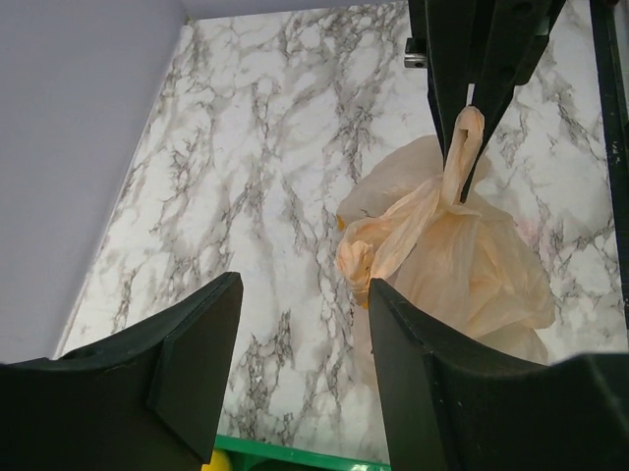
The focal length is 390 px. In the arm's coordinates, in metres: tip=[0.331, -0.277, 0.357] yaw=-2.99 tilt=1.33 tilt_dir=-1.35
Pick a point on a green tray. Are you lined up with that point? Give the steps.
Green tray: at (258, 453)
Spot straight below the gripper: (385, 379)
Error right in the picture ≈ -0.125 m
Error up in the picture ≈ -0.074 m
Picture right, in the arm's axes = (cos(yaw), sin(yaw)) = (cos(-2.99), sin(-2.99)) = (-0.989, -0.151)
Picture up, in the arm's axes = (-sin(yaw), cos(yaw)) = (0.151, -0.989)
Move = error right × picture right + error up × picture up = -0.125 × (-0.989, -0.151) + (-0.074) × (0.151, -0.989) = (0.112, 0.092) m
Goal = tip + move = (0.331, -0.277) + (0.112, 0.092) = (0.443, -0.185) m
Distance to move = √(0.112² + 0.092²) = 0.145 m
Lined up (within 0.02 m)? 0.145 ≥ 0.02, so no
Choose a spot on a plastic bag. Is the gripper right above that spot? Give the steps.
Plastic bag: at (457, 259)
Spot straight below the gripper: (385, 379)
Error right in the picture ≈ 0.072 m
Error up in the picture ≈ 0.048 m
Picture right, in the arm's axes = (cos(yaw), sin(yaw)) = (cos(-2.99), sin(-2.99)) = (-0.989, -0.151)
Picture up, in the arm's axes = (-sin(yaw), cos(yaw)) = (0.151, -0.989)
Move = error right × picture right + error up × picture up = 0.072 × (-0.989, -0.151) + 0.048 × (0.151, -0.989) = (-0.064, -0.058) m
Goal = tip + move = (0.331, -0.277) + (-0.064, -0.058) = (0.267, -0.335) m
Distance to move = √((-0.064)² + (-0.058)²) = 0.086 m
Lined up (within 0.02 m)? 0.086 ≥ 0.02, so no
